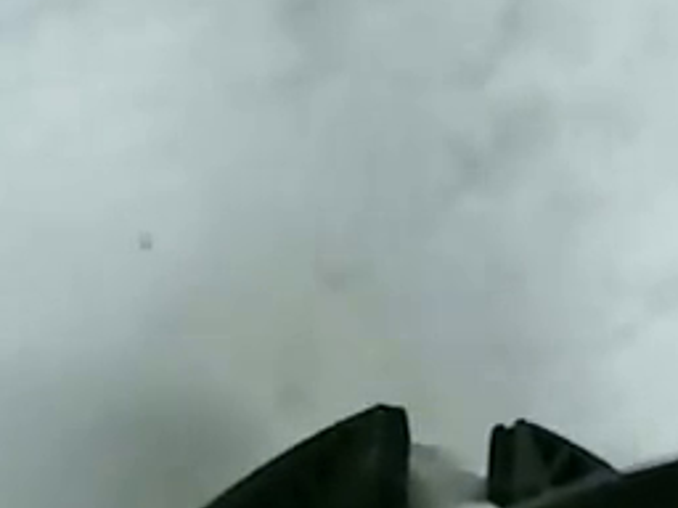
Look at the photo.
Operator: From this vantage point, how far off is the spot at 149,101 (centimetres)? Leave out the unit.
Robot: 19.5
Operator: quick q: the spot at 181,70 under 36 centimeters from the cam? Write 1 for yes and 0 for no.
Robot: 1
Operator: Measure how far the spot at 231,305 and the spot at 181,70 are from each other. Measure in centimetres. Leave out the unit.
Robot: 4.1
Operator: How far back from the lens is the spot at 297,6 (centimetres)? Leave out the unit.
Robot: 20.2
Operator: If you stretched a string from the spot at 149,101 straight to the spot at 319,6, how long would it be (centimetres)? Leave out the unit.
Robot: 3.2
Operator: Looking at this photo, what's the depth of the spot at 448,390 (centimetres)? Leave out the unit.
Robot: 17.7
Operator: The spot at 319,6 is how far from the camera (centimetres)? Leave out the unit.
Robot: 20.2
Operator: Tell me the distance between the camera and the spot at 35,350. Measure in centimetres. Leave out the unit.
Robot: 17.8
